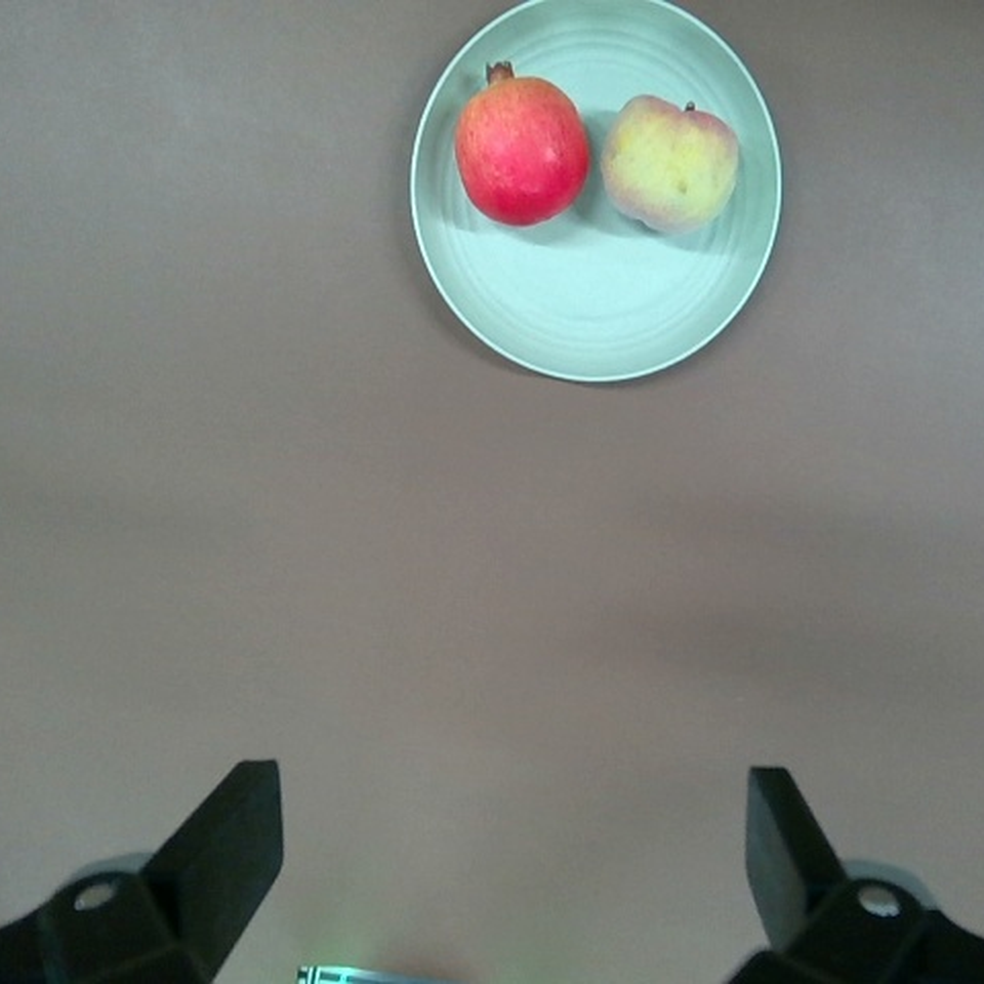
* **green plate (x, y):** <589, 308>
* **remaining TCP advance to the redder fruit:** 12 in
